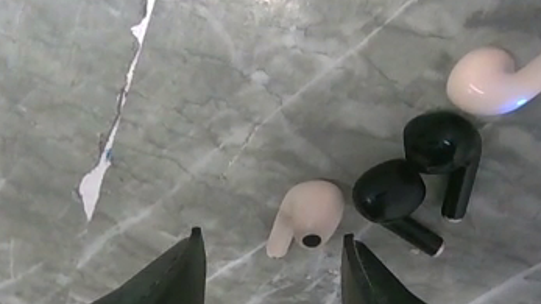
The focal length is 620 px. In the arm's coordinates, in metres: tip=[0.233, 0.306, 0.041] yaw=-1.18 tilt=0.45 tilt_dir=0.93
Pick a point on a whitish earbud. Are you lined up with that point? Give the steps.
Whitish earbud: pixel (309, 214)
Spot straight below the gripper: (290, 210)
Offset right in the picture ≈ 0.006 m
Offset up in the picture ≈ 0.001 m
Picture right, in the arm's axes = (cos(yaw), sin(yaw)) = (cos(-1.18), sin(-1.18)) = (0.381, -0.925)
Picture up, in the arm's axes = (-sin(yaw), cos(yaw)) = (0.925, 0.381)
Move = offset right × picture right + offset up × picture up = 0.006 × (0.381, -0.925) + 0.001 × (0.925, 0.381) = (0.003, -0.005) m
New position = tip + move = (0.233, 0.306) + (0.003, -0.005) = (0.236, 0.301) m
Distance to move = √(0.003² + (-0.005)²) = 0.006 m
Lined up (within 0.02 m)? 0.006 < 0.02, so yes
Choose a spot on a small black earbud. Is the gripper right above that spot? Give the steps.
Small black earbud: pixel (441, 141)
Spot straight below the gripper: (290, 210)
Offset right in the picture ≈ 0.037 m
Offset up in the picture ≈ 0.025 m
Picture right, in the arm's axes = (cos(yaw), sin(yaw)) = (cos(-1.18), sin(-1.18)) = (0.381, -0.925)
Picture up, in the arm's axes = (-sin(yaw), cos(yaw)) = (0.925, 0.381)
Move = offset right × picture right + offset up × picture up = 0.037 × (0.381, -0.925) + 0.025 × (0.925, 0.381) = (0.037, -0.025) m
New position = tip + move = (0.233, 0.306) + (0.037, -0.025) = (0.270, 0.281) m
Distance to move = √(0.037² + (-0.025)²) = 0.045 m
Lined up (within 0.02 m)? 0.045 ≥ 0.02, so no
